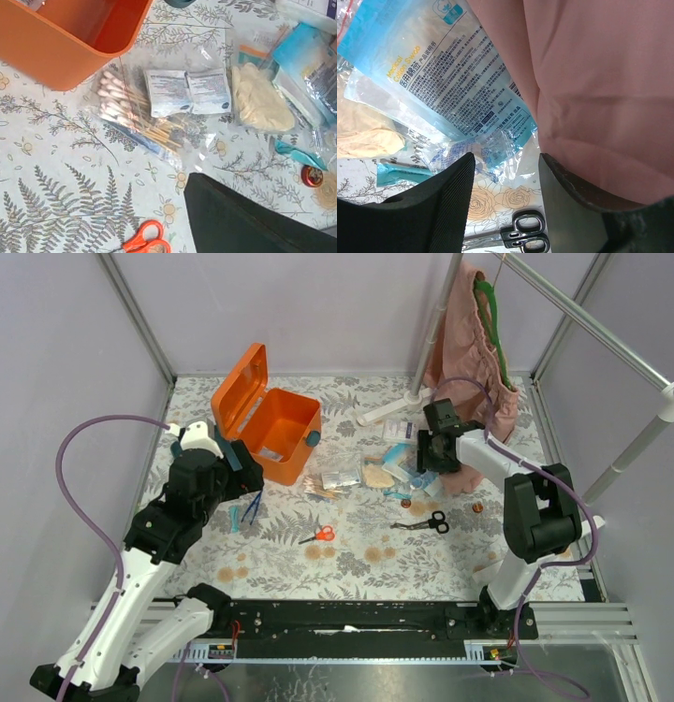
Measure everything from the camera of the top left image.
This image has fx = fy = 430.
the point at (143,74) observed depth = 0.44 m
Euclidean distance the orange rectangular plastic medicine kit at (0,33) to the point at (108,233) = 0.21 m
the point at (320,49) farther than the orange rectangular plastic medicine kit at (0,33) by = 0.25 m
